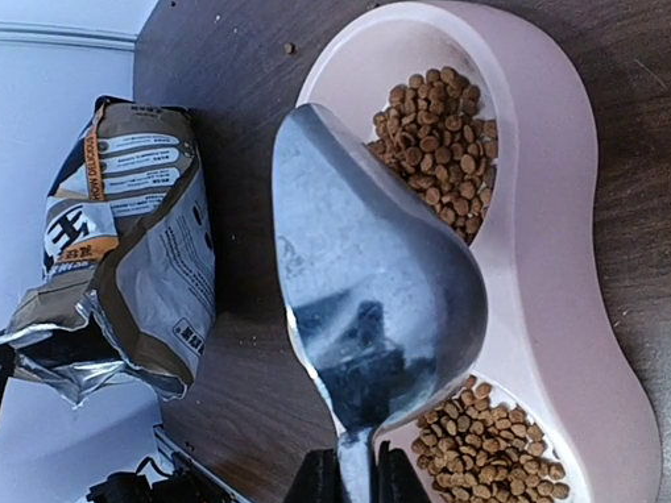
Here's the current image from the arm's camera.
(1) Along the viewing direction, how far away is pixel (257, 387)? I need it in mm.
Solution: 395 millimetres
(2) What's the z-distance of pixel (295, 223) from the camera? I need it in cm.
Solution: 9.9 centimetres
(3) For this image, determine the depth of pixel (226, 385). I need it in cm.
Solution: 45.2 centimetres
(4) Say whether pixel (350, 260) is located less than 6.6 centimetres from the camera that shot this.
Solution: no
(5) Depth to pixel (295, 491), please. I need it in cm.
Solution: 7.3 centimetres
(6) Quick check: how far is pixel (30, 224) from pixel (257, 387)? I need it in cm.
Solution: 52.6 centimetres
